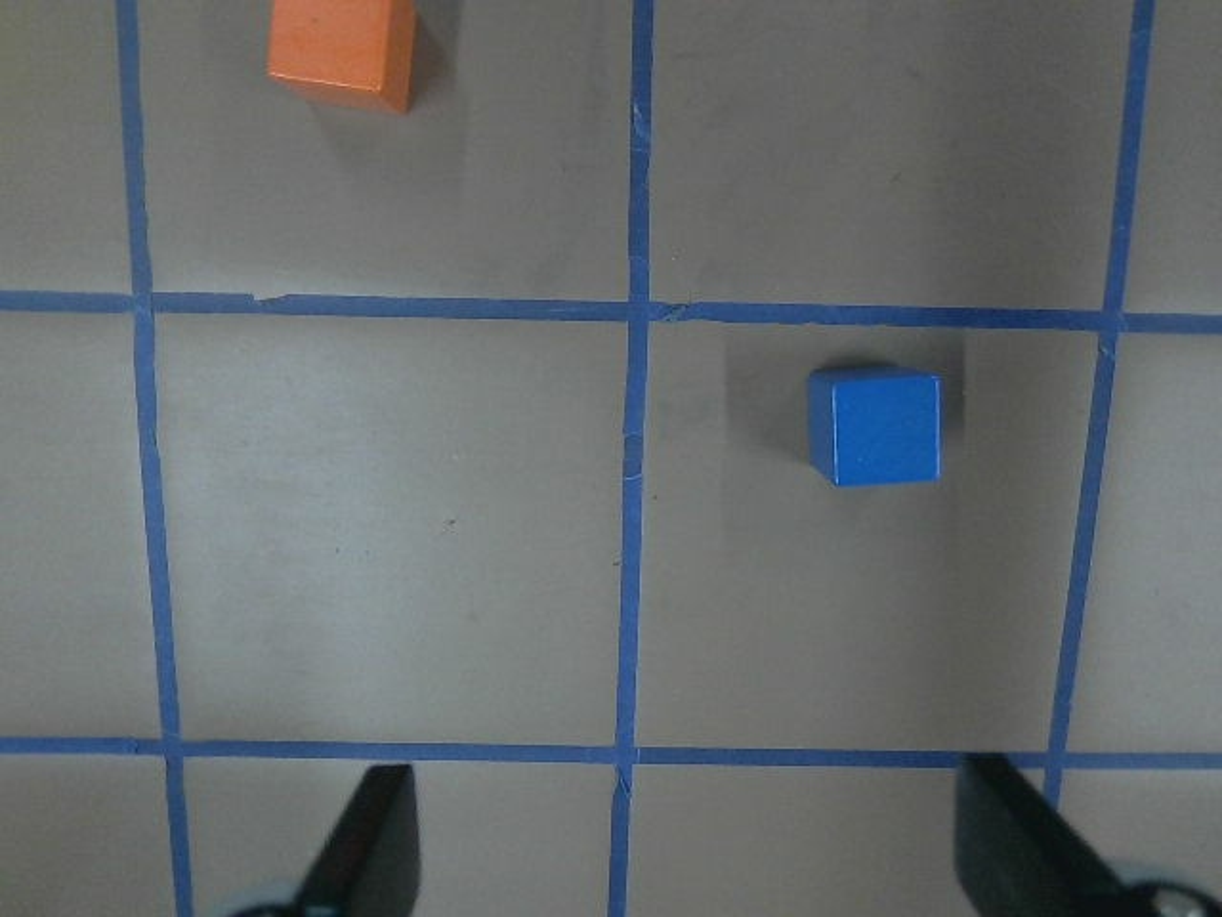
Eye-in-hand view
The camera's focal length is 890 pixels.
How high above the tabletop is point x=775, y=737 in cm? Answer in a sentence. It's 0.0 cm up.
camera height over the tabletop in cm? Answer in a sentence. The camera is at 45.0 cm.
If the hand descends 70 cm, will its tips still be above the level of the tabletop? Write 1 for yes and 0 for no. 0
